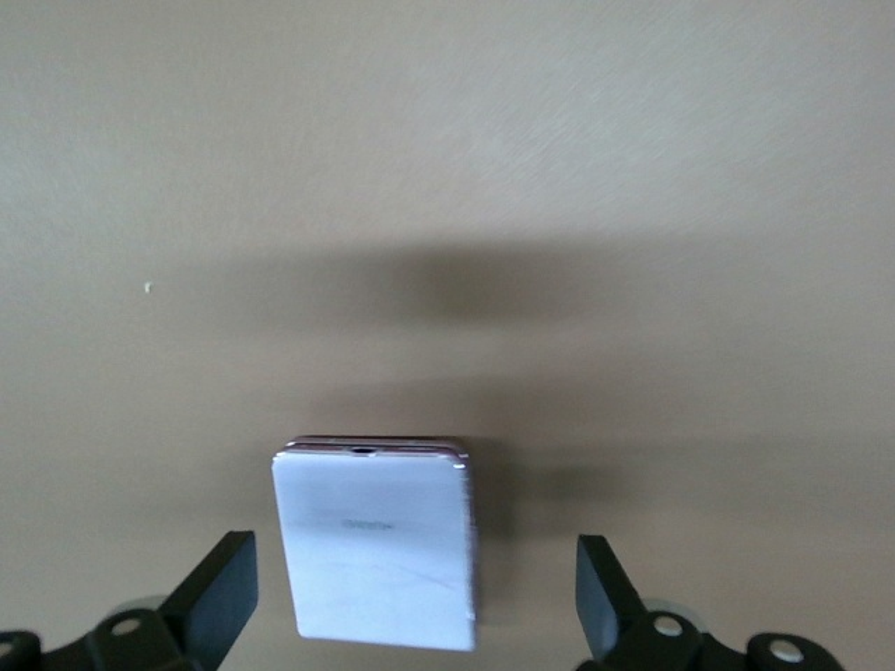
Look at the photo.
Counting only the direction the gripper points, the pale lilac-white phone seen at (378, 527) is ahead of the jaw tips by 1.3 inches.
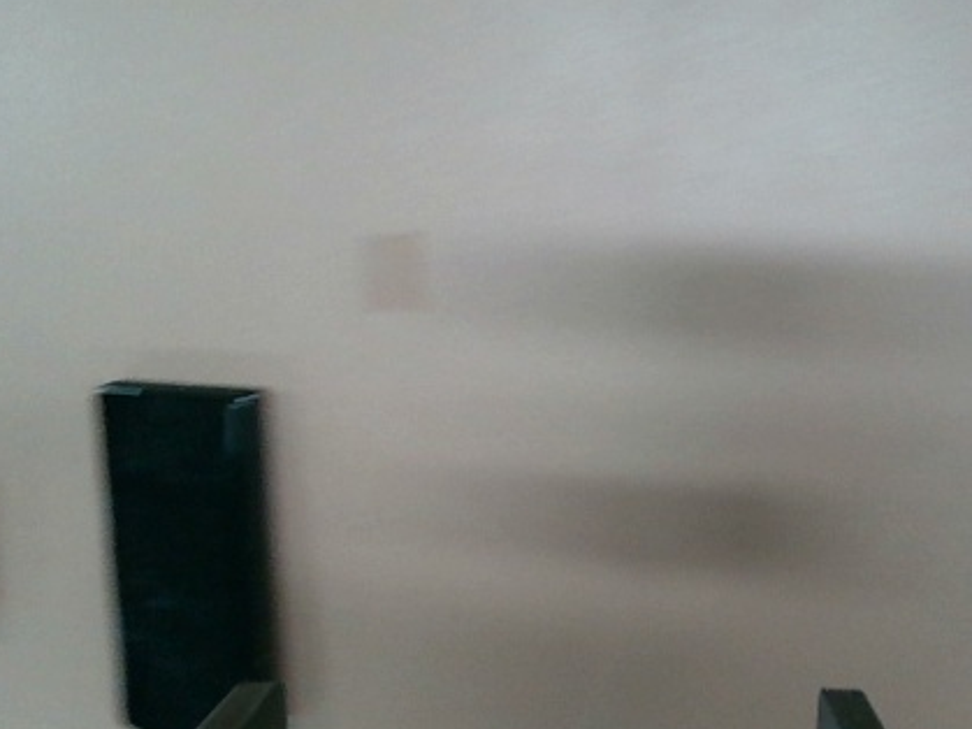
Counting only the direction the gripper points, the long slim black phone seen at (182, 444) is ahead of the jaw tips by 7.9 inches.
